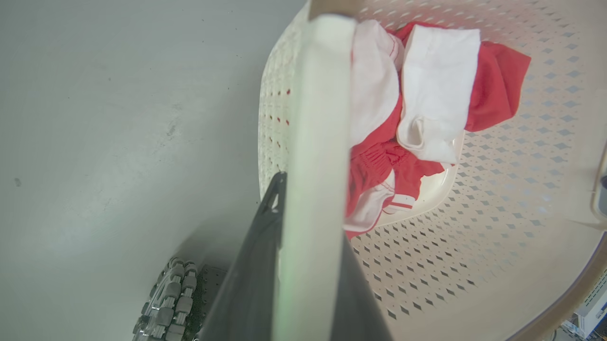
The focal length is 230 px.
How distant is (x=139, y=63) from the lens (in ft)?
1.09

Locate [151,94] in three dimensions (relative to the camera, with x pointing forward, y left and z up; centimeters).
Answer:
(34.6, 22.6, 10.5)

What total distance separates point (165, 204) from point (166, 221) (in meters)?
0.03

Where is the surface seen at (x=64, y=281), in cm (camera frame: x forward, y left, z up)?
(36.8, 40.0, -19.9)

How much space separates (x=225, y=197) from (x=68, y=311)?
0.34 metres

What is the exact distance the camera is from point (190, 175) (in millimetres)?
393

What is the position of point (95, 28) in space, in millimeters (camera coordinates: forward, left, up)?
(309, 288, 189)

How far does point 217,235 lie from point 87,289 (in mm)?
235

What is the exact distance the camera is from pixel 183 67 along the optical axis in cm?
35.1

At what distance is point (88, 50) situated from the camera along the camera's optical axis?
312mm

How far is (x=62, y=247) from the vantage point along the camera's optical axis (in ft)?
1.16

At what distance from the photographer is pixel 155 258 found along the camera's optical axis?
0.40 m

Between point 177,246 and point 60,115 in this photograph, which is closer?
point 60,115

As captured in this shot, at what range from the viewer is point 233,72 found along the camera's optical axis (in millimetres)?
370

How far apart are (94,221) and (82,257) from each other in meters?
0.07

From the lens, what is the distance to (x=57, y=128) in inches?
12.55

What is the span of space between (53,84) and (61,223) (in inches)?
8.33

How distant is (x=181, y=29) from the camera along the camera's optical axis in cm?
33.9

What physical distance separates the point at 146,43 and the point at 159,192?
22.8 centimetres
